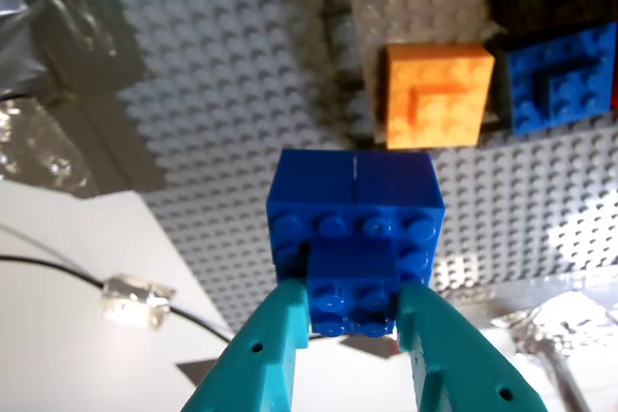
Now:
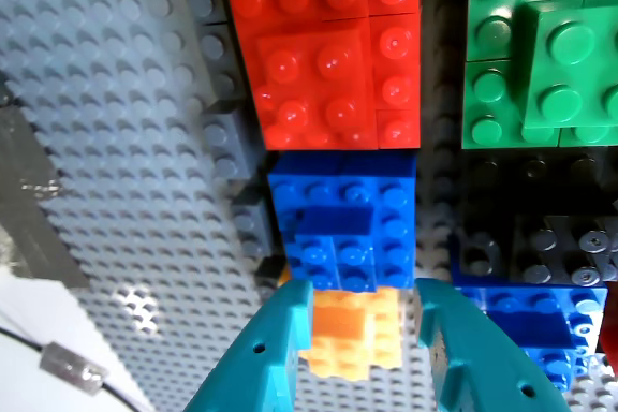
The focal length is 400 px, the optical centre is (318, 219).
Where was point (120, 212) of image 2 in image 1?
[200, 87]
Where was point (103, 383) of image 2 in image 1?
[171, 307]
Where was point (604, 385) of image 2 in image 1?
[609, 156]
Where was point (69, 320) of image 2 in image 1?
[138, 237]
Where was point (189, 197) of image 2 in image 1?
[265, 54]
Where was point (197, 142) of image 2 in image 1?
out of view
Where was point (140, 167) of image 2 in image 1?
[220, 31]
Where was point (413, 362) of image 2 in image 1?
[459, 179]
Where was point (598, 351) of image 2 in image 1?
[607, 110]
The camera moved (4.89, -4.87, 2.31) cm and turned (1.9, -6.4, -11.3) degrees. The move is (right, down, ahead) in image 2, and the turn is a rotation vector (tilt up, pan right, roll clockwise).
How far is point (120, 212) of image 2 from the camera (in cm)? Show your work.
In image 1: (200, 87)
Lens distortion: small
Without the rotation = (200, 87) rotated by (-1.9, 6.4, 11.3) degrees = (274, 89)
Shift in x = 274 − 120 = 154 px
Pixels from centre = 274 − 318 = -44 px
Depth = (focal length × move right − pixels from centre × move ahead) / shift = (400 × 4.89 − (-44) × 2.31) / 154 = (1956 − (-101.64)) / 154 = 2057.64 / 154 = 13.4 cm
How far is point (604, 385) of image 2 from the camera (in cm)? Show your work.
In image 1: (609, 156)
Lens distortion: small
Without the rotation = (609, 156) rotated by (-1.9, 6.4, 11.3) degrees = (689, 232)
Shift in y = 232 − 385 = -153 px
Pixels from centre = 232 − 219 = 13 px
Depth = (focal length × move down − pixels from centre × move ahead) / shift = (400 × (-4.87) − 13 × 2.31) / (-153) = (-1948 − 30.03) / (-153) = -1978.03 / (-153) = 12.9 cm
